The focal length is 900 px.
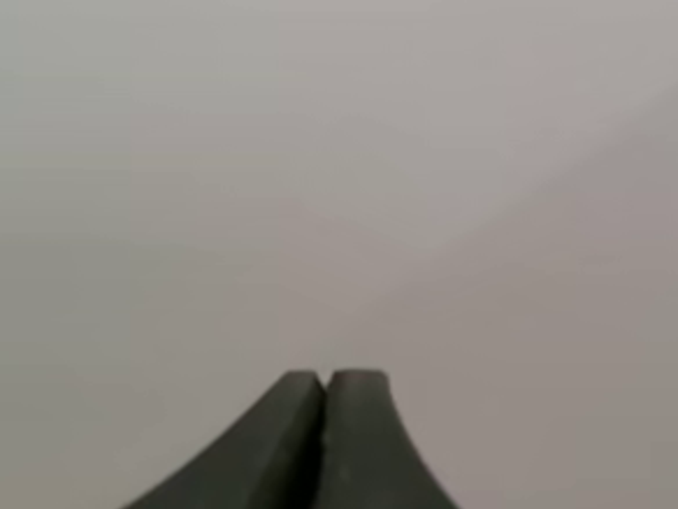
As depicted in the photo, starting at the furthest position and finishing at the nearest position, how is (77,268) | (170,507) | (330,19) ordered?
(77,268) > (330,19) > (170,507)

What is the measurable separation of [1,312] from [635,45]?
1.126 feet

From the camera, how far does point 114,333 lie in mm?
476

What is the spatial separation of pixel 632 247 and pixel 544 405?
9.6 centimetres

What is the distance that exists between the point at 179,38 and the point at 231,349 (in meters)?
0.159

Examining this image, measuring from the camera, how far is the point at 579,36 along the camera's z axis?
0.421 metres

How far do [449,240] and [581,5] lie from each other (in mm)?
133

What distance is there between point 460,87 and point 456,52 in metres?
0.017

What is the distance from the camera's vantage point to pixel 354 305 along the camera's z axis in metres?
0.466

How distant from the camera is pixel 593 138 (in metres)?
0.435

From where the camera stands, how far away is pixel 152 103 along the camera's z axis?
1.444 ft

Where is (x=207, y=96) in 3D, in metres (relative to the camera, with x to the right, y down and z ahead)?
(-0.063, -0.077, 0.438)

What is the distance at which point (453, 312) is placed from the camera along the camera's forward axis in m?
0.463

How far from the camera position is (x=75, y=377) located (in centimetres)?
48.4

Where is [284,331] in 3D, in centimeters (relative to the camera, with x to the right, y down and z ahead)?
(-2.7, 3.8, 47.1)

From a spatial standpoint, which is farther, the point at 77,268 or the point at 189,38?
the point at 77,268

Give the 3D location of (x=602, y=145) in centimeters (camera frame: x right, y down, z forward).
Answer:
(13.1, -5.4, 43.5)

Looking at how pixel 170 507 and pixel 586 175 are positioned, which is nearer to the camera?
pixel 170 507

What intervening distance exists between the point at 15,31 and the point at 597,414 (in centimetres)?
34.9

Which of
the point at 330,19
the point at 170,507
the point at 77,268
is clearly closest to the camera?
the point at 170,507

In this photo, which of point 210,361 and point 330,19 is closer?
point 330,19

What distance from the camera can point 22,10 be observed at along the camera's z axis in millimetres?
427

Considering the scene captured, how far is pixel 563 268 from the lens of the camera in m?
0.454
